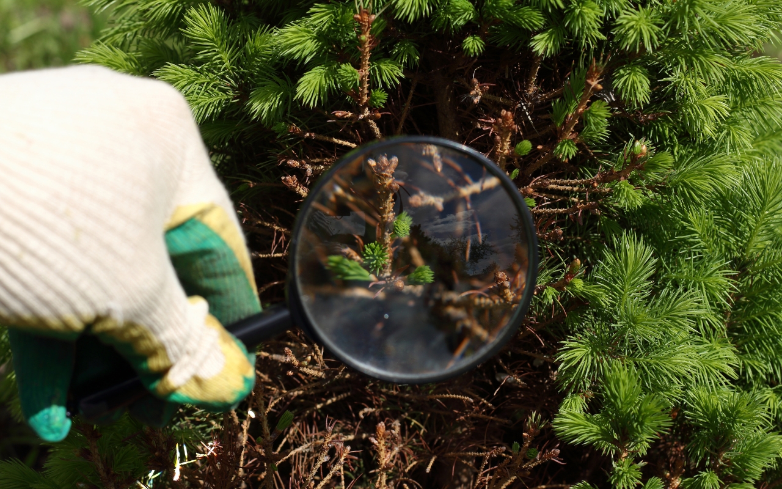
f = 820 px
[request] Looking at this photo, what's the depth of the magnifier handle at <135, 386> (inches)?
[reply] 10.5in.
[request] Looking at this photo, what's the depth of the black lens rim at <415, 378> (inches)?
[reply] 11.6in.
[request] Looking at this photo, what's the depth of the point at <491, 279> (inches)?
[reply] 12.1in.
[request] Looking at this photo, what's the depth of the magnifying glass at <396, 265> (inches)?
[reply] 11.8in.
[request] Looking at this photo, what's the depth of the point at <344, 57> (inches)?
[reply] 13.5in.
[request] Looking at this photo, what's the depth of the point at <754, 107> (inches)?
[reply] 14.9in.
